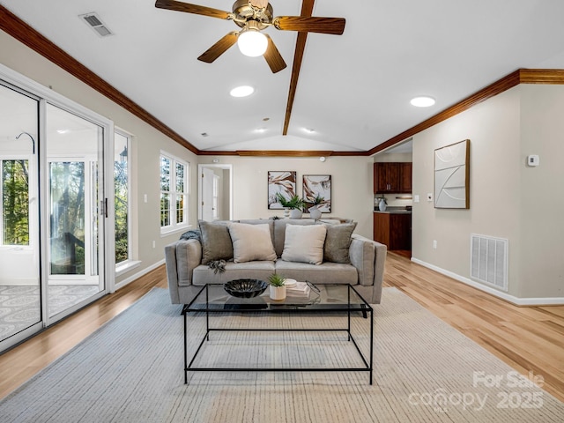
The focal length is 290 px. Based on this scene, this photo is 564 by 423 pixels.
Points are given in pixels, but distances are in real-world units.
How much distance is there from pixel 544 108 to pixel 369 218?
14.8 feet

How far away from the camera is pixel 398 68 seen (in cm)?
316

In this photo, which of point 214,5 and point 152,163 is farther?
point 152,163

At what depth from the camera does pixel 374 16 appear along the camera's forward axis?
95.3 inches

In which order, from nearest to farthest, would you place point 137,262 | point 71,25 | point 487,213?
point 71,25 → point 487,213 → point 137,262

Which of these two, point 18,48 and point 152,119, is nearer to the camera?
point 18,48

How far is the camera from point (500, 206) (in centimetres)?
317

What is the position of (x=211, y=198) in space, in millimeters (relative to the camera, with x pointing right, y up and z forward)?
(-1843, 336, 7566)

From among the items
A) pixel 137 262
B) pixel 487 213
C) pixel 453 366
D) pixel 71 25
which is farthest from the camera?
pixel 137 262

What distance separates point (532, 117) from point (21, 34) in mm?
4541

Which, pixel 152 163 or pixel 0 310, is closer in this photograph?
pixel 0 310

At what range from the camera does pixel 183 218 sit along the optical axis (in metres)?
6.41

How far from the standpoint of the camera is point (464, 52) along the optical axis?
271cm

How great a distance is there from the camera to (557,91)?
9.70ft

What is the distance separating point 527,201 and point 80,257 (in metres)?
5.03

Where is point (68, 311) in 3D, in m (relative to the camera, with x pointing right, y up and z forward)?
(-1.96, -0.92, 2.64)

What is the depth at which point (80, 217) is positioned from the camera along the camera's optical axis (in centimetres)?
338

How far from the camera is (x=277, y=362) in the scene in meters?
1.84

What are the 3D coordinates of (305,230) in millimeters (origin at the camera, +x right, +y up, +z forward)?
(246, -200, 3035)

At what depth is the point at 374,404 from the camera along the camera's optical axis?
4.80 ft

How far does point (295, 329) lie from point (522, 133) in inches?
117

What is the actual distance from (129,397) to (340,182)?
21.0 feet

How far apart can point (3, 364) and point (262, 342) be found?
64.3 inches
